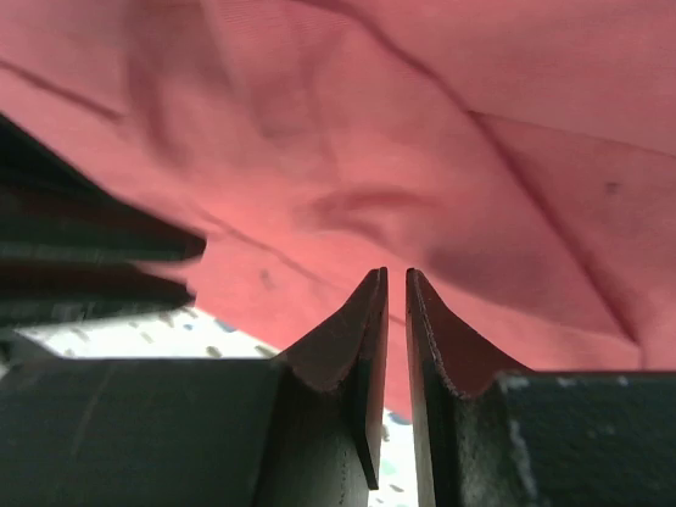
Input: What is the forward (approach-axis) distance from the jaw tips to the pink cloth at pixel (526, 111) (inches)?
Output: ~1.1 in
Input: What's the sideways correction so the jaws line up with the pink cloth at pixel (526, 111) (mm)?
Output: 37 mm right
